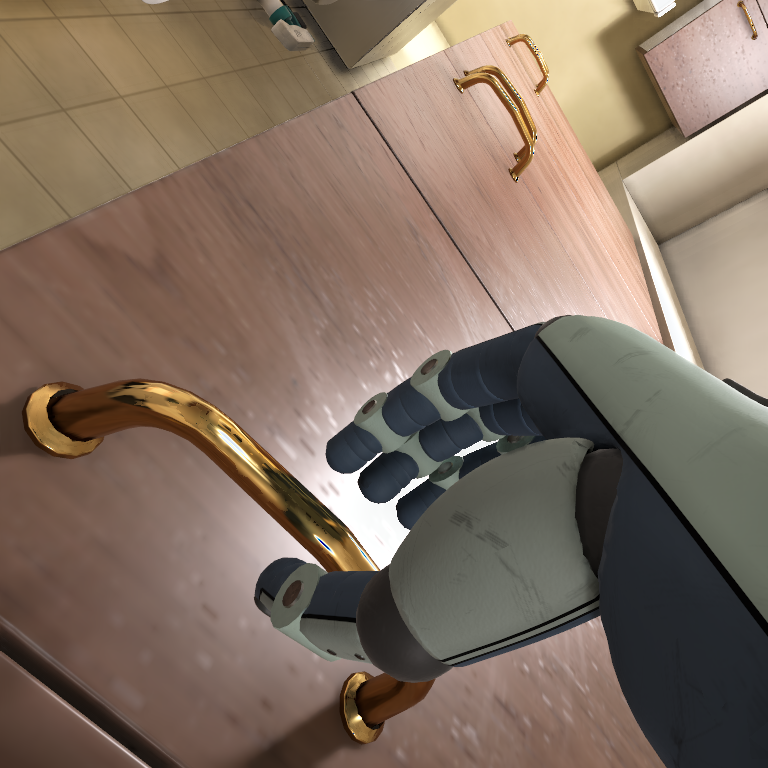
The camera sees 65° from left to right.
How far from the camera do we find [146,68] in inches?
33.24

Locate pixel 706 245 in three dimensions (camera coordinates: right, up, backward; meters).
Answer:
(1.275, 0.548, -2.367)

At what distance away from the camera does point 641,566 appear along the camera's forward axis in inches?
2.57

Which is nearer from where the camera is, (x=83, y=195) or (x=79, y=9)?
(x=83, y=195)

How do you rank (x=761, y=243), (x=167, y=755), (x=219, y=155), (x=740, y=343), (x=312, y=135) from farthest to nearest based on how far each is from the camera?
(x=761, y=243)
(x=740, y=343)
(x=312, y=135)
(x=219, y=155)
(x=167, y=755)

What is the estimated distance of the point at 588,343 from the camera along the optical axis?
0.334 feet

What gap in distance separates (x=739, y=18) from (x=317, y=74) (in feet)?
5.858

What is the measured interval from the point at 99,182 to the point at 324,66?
89.0 centimetres

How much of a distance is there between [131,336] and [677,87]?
107.20 inches

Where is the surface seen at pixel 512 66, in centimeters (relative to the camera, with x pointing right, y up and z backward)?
(27.3, 67.3, -127.0)

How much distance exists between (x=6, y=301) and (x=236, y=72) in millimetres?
1044

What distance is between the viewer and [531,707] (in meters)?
0.276

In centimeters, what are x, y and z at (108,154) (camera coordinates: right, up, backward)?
(-32.9, 27.4, -71.4)

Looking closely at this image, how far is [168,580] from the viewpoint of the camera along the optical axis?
16.0cm

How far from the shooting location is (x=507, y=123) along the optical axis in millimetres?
910

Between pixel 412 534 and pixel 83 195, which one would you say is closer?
pixel 412 534

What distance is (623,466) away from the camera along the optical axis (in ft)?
0.247

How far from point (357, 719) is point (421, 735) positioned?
3.9 cm

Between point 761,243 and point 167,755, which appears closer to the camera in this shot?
point 167,755

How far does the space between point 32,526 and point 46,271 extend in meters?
0.073

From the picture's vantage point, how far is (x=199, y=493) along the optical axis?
0.180 metres

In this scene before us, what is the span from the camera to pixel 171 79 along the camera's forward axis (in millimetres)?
882

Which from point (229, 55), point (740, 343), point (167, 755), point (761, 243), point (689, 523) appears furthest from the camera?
point (761, 243)
